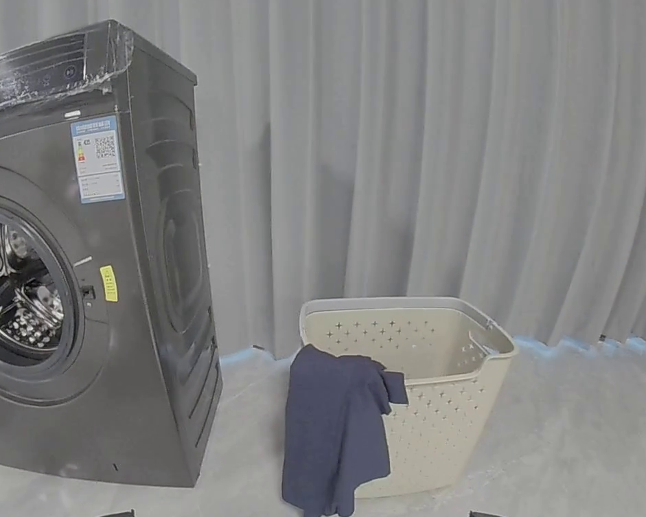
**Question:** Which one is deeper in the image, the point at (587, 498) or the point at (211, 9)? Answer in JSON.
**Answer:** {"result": "point at (211, 9)"}

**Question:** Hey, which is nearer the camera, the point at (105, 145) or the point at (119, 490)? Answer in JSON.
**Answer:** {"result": "point at (105, 145)"}

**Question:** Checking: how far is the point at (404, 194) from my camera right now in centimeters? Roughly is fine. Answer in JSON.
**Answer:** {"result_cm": 105}

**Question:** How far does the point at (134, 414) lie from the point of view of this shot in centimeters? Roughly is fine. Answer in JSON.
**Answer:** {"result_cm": 54}

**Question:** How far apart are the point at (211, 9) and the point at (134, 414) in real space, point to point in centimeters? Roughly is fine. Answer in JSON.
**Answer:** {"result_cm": 100}

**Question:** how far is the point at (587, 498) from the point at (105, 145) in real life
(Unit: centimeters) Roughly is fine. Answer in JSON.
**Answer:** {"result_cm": 115}

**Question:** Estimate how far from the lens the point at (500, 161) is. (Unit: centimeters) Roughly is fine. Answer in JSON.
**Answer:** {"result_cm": 103}

